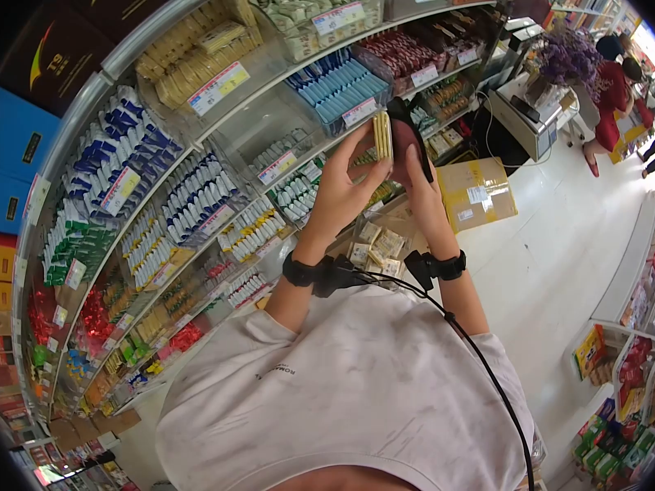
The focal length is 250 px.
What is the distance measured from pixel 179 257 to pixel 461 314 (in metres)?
0.726

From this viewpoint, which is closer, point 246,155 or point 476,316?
point 476,316

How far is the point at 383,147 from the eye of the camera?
0.998 ft

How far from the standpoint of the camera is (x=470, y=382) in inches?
9.27

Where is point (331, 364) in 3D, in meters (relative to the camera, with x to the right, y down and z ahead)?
(0.004, 0.138, 0.270)

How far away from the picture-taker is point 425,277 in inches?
15.18

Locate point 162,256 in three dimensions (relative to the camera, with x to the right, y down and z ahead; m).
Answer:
(-0.481, 0.030, 0.619)

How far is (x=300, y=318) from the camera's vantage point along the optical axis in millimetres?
399

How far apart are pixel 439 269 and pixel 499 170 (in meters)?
0.975

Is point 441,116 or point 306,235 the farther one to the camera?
point 441,116

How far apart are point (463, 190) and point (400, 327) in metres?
0.854

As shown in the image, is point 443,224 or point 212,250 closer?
point 443,224

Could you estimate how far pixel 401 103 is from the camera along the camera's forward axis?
27.9cm

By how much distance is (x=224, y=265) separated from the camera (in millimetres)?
1160

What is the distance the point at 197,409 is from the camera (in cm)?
16.8

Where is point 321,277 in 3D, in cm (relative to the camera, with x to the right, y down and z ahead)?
(-0.8, 4.5, 35.5)

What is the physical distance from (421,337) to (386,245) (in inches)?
29.35

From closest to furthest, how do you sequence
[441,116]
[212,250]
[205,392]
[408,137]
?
[205,392] < [408,137] < [441,116] < [212,250]

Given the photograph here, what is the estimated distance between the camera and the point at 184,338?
3.757 feet

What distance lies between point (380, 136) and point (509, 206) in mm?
1038

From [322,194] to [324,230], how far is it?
0.146 ft

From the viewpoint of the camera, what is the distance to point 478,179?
0.987 meters

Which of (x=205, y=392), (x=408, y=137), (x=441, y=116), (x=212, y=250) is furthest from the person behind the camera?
(x=212, y=250)
